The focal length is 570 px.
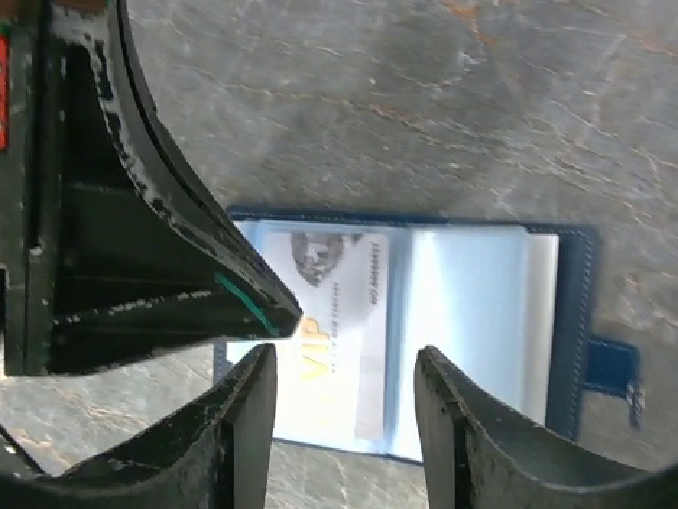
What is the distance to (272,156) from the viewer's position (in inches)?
10.11

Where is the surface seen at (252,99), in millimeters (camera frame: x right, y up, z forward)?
(-39, 69, 260)

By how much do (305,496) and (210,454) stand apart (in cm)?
18.9

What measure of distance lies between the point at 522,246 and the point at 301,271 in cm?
9.1

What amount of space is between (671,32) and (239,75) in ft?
0.58

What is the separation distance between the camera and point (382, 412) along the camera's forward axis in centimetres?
23.1

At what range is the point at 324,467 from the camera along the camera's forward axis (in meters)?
0.25

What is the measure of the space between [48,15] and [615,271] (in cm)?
20.3

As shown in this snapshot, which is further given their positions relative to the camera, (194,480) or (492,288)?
(492,288)

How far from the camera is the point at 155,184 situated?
0.13 metres

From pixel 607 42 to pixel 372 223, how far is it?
4.54 inches

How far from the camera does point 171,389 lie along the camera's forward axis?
268 millimetres

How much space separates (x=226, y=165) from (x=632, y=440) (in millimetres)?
207

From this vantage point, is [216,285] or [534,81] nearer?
[216,285]

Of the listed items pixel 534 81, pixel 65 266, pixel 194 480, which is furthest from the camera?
pixel 534 81

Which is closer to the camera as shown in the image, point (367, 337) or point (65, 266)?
point (65, 266)

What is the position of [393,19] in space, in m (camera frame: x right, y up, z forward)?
(0.023, 0.098, 0.243)

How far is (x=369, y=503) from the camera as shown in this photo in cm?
24.2

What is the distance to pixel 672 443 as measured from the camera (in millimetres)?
211

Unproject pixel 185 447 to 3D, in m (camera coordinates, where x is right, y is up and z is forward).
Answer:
(-0.023, -0.029, 0.083)

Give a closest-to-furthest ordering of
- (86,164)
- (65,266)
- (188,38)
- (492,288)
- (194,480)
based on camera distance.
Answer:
(194,480), (86,164), (65,266), (492,288), (188,38)

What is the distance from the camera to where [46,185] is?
11.5 centimetres

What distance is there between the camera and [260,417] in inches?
4.34
